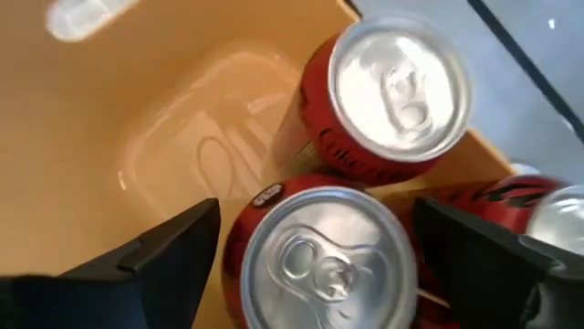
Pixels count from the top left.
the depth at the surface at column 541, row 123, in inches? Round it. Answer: 52
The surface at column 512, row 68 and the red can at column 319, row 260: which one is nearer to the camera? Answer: red can at column 319, row 260
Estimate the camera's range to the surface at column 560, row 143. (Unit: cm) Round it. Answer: 132
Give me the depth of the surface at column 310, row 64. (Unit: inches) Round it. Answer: 4
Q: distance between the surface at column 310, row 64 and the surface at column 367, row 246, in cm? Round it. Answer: 7
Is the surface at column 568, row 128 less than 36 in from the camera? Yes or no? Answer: no
